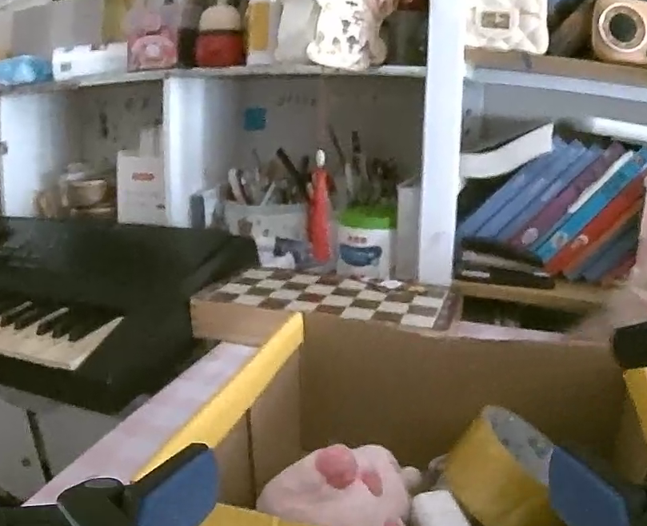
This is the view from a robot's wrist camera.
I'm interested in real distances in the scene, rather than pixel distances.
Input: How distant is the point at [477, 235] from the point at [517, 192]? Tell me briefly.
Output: Estimated: 79 millimetres.
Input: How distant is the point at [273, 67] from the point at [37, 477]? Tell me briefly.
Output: Estimated: 996 millimetres.
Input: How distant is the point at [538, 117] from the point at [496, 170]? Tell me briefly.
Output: Estimated: 226 millimetres.
